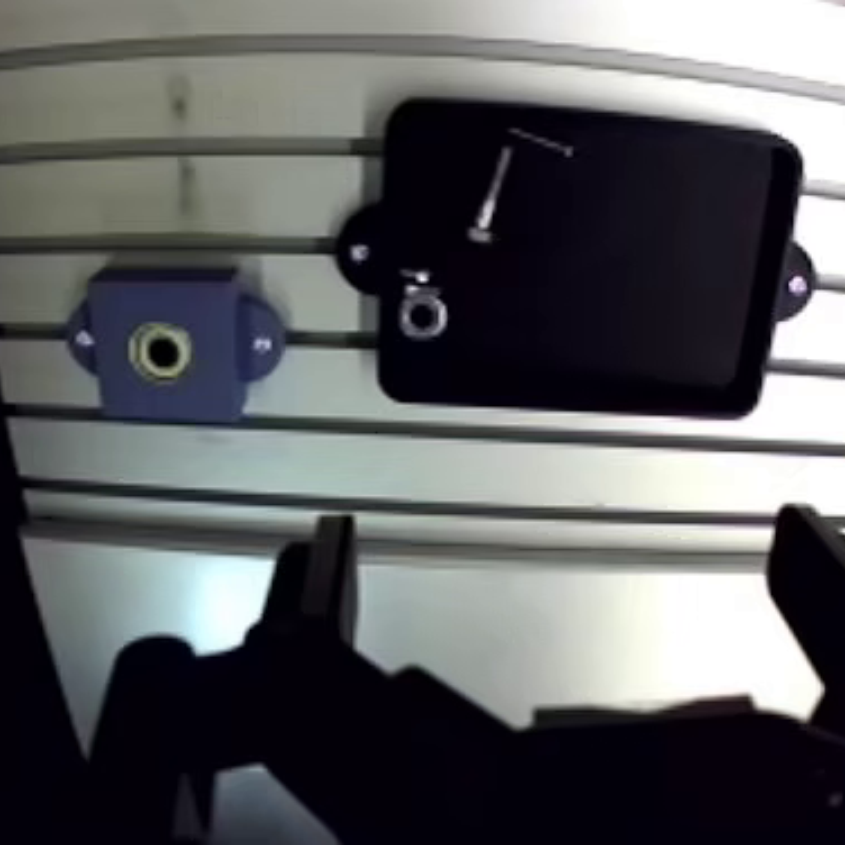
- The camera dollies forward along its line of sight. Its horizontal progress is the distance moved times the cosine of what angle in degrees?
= 62
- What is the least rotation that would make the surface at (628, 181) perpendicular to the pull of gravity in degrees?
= 1
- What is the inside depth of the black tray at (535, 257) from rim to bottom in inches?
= 0.4
